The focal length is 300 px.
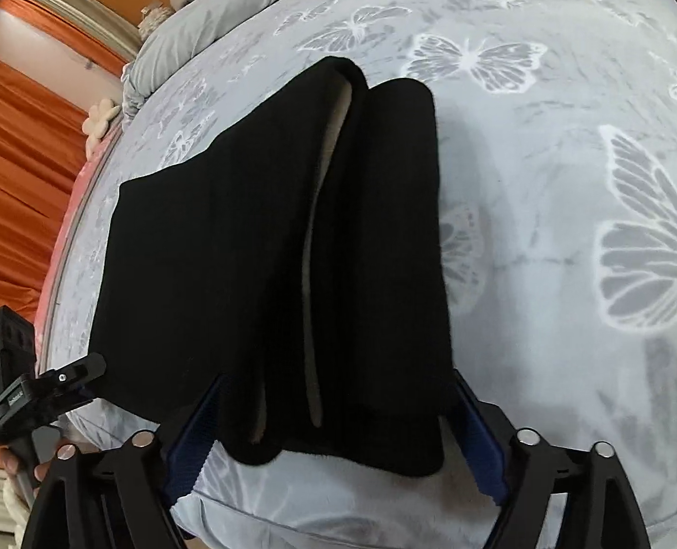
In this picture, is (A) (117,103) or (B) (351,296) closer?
(B) (351,296)

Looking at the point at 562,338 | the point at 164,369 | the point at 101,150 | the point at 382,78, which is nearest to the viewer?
the point at 562,338

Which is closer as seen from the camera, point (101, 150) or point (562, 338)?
point (562, 338)

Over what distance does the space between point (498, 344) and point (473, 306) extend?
18mm

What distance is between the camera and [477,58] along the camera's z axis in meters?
0.157

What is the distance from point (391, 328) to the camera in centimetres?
10.2

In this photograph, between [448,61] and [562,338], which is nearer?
[562,338]

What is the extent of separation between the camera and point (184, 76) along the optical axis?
64.1 cm

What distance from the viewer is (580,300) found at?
0.089 metres

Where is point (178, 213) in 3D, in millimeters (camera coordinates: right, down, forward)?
(-119, -47, 201)

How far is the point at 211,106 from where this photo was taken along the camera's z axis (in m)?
0.353

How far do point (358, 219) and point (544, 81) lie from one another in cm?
15.6

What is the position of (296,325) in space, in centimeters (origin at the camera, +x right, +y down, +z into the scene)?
(-1.7, 2.0, 11.8)

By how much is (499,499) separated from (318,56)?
35.6cm

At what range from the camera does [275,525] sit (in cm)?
10.9

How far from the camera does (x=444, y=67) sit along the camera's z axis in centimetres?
16.8

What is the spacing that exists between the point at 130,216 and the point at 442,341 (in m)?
0.279

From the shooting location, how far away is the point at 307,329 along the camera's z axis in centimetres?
11.8

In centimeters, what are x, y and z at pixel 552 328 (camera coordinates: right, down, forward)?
(8.1, 1.9, 9.2)

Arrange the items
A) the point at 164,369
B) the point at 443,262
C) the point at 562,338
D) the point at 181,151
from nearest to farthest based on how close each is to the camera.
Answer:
the point at 562,338 < the point at 443,262 < the point at 164,369 < the point at 181,151

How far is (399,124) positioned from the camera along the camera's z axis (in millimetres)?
132

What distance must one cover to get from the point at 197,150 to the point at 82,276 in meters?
0.408

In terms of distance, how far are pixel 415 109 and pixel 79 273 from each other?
69.4 centimetres
